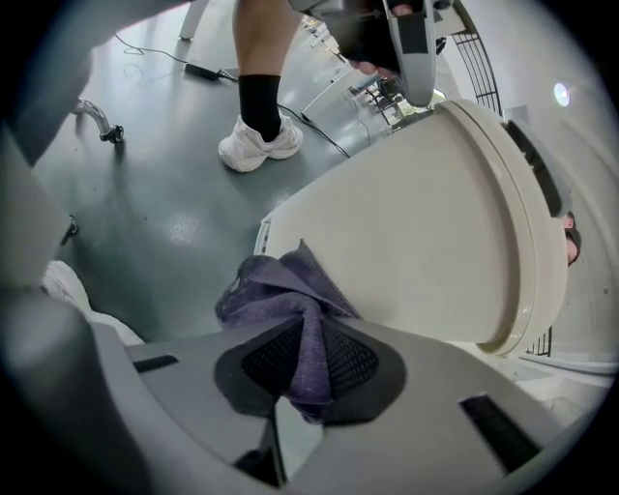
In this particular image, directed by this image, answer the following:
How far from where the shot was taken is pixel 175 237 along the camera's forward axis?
216mm

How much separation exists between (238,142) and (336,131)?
0.708 meters

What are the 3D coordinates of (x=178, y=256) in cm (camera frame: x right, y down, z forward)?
(-24.7, 2.7, 21.6)

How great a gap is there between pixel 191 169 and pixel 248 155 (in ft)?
0.435

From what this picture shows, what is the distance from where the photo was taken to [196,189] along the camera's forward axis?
0.253 meters

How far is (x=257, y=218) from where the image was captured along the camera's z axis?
0.340m

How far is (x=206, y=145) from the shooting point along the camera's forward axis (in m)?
0.271

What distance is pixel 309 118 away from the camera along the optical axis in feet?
1.736

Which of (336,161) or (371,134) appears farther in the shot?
(371,134)

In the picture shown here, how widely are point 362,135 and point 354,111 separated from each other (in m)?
0.381

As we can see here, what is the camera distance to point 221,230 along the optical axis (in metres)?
0.280

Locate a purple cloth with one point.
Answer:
(276, 295)

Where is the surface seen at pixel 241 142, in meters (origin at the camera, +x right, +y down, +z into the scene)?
(-0.150, -0.215, 0.260)

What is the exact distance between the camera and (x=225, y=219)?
289 mm

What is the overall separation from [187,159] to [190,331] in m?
0.358

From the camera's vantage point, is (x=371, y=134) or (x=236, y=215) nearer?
(x=236, y=215)

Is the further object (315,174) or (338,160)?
(338,160)

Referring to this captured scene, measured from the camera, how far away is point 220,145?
26.5cm
